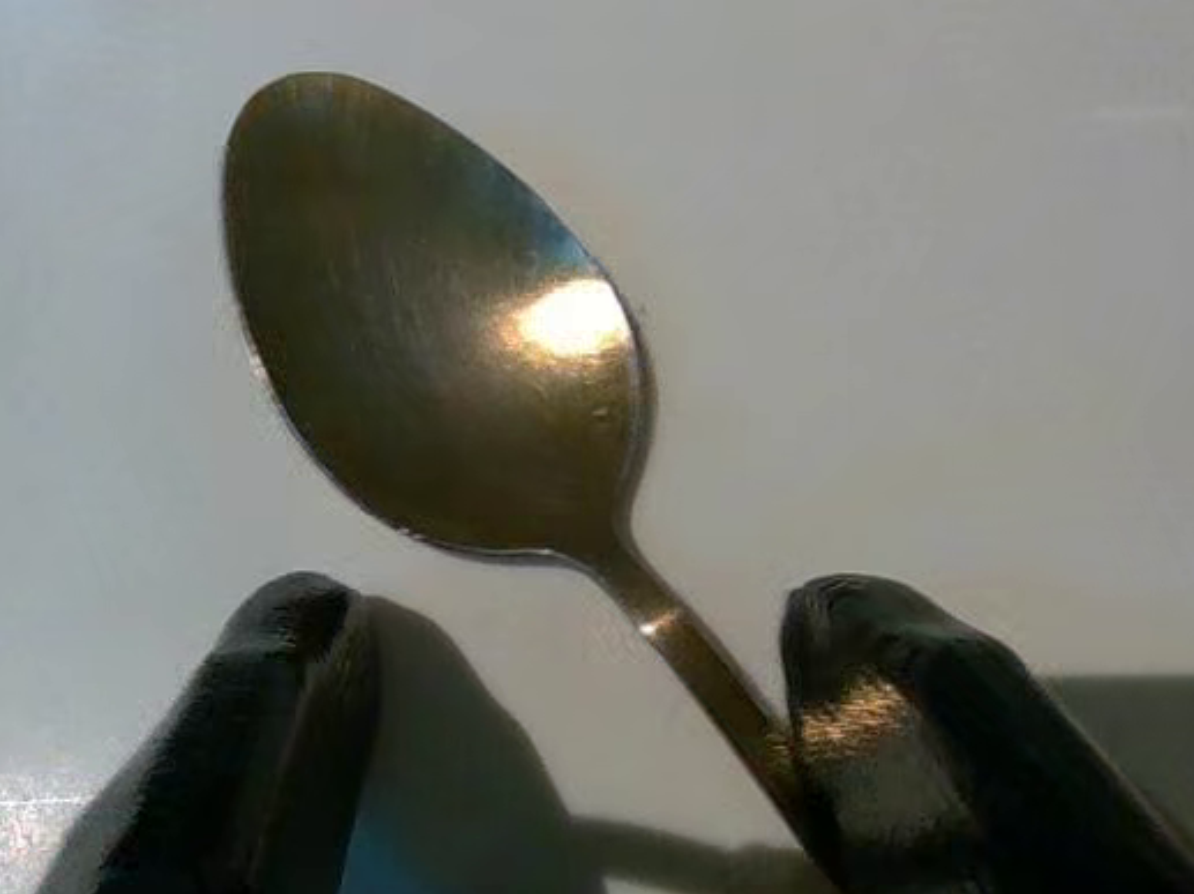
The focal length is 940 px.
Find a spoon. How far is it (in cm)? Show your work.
Pixel: (465, 414)
Edge pixels: (421, 540), (637, 324)
Span in pixels = sqrt((637 - 421)^2 + (540 - 324)^2) = 305 px
Real span: about 3.8 cm
Depth = focal length * real span / span in pixels = 940 * 3.8 / 305 = 11.7 cm
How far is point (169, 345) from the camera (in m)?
0.112
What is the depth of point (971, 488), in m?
0.103
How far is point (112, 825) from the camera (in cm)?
6.6
